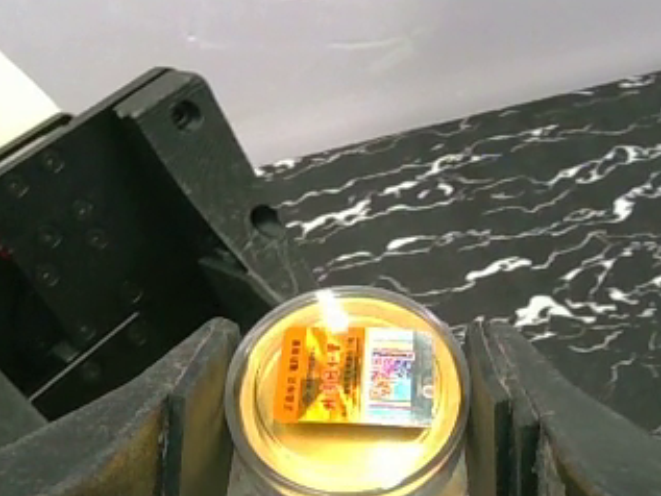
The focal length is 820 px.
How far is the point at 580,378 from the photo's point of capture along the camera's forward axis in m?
0.549

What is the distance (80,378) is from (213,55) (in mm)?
550

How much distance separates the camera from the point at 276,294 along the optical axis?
204mm

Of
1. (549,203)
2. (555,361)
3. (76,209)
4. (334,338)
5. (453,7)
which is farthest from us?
(453,7)

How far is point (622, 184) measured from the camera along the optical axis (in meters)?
0.692

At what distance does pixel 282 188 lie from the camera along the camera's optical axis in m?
0.742

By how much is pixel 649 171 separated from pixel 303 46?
32.7 centimetres

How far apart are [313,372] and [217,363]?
0.63 inches

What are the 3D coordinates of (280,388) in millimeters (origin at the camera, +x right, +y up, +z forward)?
(-8, -22, 132)

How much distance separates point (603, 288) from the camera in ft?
1.989

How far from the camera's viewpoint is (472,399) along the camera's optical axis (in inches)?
5.28

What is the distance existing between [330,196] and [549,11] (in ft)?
0.933

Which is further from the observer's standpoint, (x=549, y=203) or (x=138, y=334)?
(x=549, y=203)

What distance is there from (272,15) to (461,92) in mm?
205

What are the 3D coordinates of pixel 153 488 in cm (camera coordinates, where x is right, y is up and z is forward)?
(-1.9, -2.6, 9.2)

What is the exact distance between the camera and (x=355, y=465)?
0.411 feet

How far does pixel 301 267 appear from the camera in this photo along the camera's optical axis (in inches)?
8.29

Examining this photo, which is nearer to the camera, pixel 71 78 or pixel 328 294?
pixel 328 294

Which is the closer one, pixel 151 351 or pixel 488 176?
pixel 151 351

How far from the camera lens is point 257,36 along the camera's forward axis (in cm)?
72.4

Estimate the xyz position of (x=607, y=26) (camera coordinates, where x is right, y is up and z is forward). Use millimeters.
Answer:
(279, 224, 803)

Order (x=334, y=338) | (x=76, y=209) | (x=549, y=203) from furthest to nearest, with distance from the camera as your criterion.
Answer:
(x=549, y=203) → (x=76, y=209) → (x=334, y=338)

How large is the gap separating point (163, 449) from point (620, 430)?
2.05 inches
